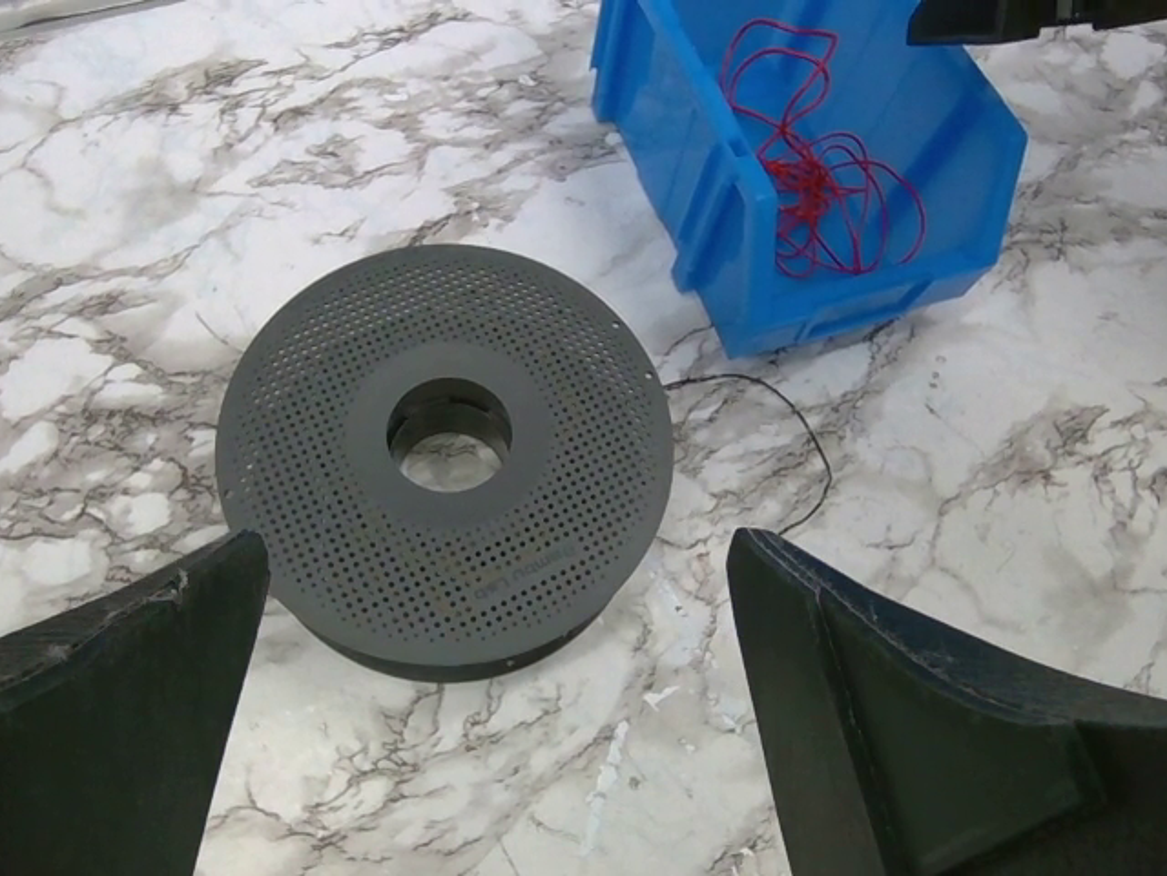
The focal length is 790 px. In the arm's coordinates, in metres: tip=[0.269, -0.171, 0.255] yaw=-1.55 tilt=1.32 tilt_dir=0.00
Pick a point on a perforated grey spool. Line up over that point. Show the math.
Perforated grey spool: pixel (444, 338)
Spot straight below the gripper: (475, 710)
Gap right in the picture ~ -0.021 m
Gap up in the picture ~ 0.155 m
Picture right, in the arm's axes = (cos(yaw), sin(yaw)) = (cos(-1.55), sin(-1.55)) = (0.021, -1.000)
Picture up, in the arm's axes = (-sin(yaw), cos(yaw)) = (1.000, 0.021)
Move = gap right * picture right + gap up * picture up = -0.021 * (0.021, -1.000) + 0.155 * (1.000, 0.021) = (0.155, 0.024) m
Target = tip + move = (0.269, -0.171) + (0.155, 0.024) = (0.424, -0.147) m
Length of the move = sqrt(0.155**2 + 0.024**2) = 0.157 m
Lined up already (within 0.02 m)? 0.157 >= 0.02, so no
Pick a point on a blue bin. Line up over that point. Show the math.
Blue bin: pixel (927, 114)
Spot straight below the gripper: (475, 710)
Gap right in the picture ~ 0.234 m
Gap up in the picture ~ 0.299 m
Picture right, in the arm's axes = (cos(yaw), sin(yaw)) = (cos(-1.55), sin(-1.55)) = (0.021, -1.000)
Picture up, in the arm's axes = (-sin(yaw), cos(yaw)) = (1.000, 0.021)
Move = gap right * picture right + gap up * picture up = 0.234 * (0.021, -1.000) + 0.299 * (1.000, 0.021) = (0.304, -0.228) m
Target = tip + move = (0.269, -0.171) + (0.304, -0.228) = (0.573, -0.399) m
Length of the move = sqrt(0.304**2 + (-0.228)**2) = 0.380 m
Lined up already (within 0.02 m)? 0.380 >= 0.02, so no
